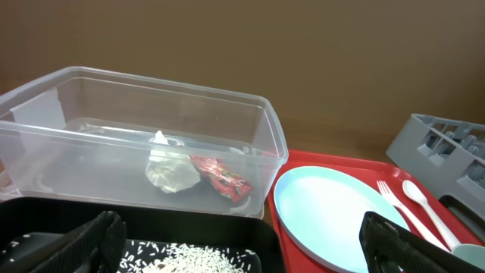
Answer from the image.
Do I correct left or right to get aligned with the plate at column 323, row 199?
For alignment with the plate at column 323, row 199, the direction of travel is right.
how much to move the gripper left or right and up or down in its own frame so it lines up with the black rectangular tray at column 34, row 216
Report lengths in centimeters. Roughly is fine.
The in-plane displacement from the gripper axis to the black rectangular tray at column 34, row 216 amounts to 21 cm to the left and 10 cm down.
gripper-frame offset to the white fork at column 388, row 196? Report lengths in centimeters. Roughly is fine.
In the end effector's own frame, reaching the white fork at column 388, row 196 takes a move of 24 cm to the right, 19 cm down and 25 cm forward.
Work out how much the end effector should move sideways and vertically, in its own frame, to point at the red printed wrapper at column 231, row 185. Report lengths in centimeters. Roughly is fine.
The in-plane displacement from the gripper axis to the red printed wrapper at column 231, row 185 amounts to 1 cm to the left and 10 cm down.
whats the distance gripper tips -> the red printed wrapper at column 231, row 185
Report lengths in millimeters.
The Euclidean distance from the gripper fingertips to the red printed wrapper at column 231, row 185 is 187 mm.
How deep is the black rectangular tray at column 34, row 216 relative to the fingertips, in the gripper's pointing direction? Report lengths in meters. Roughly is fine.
The black rectangular tray at column 34, row 216 lies ahead of the gripper tips, along the gripper axis, by 0.11 m.
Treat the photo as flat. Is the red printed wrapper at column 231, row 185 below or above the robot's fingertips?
The red printed wrapper at column 231, row 185 appears above the robot's fingertips in the photo.
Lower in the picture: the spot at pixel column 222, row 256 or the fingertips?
The spot at pixel column 222, row 256 is lower in the picture.
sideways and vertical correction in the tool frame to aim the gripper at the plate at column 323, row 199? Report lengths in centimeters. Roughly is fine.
The in-plane displacement from the gripper axis to the plate at column 323, row 199 amounts to 12 cm to the right and 18 cm down.
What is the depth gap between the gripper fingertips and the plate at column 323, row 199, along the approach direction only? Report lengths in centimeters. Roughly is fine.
The forward distance from the fingertips along the tool axis to the plate at column 323, row 199 is 22 cm.
